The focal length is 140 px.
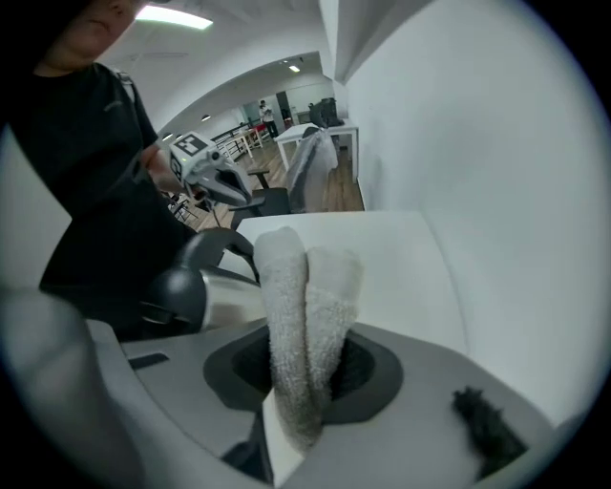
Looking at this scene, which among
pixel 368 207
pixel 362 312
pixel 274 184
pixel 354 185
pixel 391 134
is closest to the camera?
pixel 362 312

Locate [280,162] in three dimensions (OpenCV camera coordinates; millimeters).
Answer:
(-586, -1804, 2966)

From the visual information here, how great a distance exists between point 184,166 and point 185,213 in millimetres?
3195

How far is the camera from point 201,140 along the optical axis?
0.211 meters

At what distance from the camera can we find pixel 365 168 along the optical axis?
1.302m

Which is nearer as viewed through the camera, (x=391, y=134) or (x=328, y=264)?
(x=328, y=264)

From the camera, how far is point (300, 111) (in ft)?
12.072

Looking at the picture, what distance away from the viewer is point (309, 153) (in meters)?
0.728

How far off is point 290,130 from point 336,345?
2286mm

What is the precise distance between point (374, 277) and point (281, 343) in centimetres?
27.9

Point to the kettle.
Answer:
[186, 291]

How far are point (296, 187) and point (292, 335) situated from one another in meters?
0.906

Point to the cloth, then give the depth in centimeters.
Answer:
[305, 306], 7.7 centimeters

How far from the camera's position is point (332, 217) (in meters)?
0.426

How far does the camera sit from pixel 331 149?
0.724 meters

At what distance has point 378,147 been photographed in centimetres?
77.3

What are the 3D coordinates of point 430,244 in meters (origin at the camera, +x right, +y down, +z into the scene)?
(0.316, 0.005, 0.302)

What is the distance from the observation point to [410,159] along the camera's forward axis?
403mm

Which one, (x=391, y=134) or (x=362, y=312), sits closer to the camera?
(x=362, y=312)
